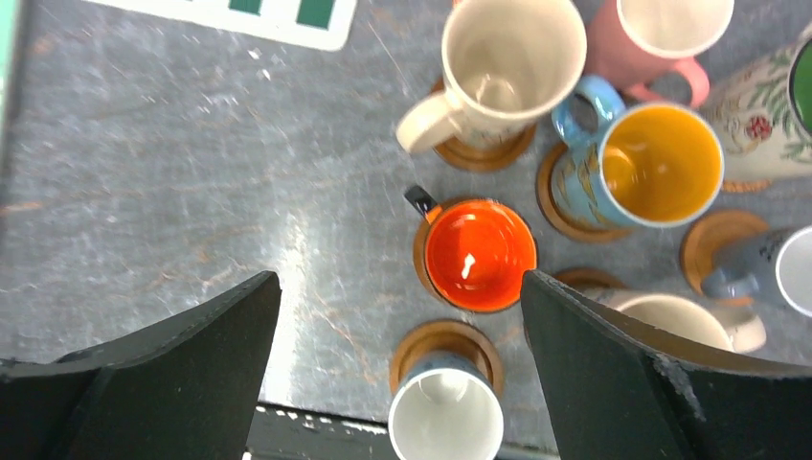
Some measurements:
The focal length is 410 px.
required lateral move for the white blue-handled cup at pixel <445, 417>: Right
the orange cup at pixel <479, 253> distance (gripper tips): 23.4 cm
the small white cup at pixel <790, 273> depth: 30.5 cm
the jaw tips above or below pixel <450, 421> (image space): Above
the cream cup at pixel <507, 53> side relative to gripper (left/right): Right
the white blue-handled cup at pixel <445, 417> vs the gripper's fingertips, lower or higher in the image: Lower
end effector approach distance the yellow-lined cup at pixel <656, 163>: 18.0 cm
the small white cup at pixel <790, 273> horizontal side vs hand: Right
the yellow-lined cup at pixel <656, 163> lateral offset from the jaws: 21.2 cm right
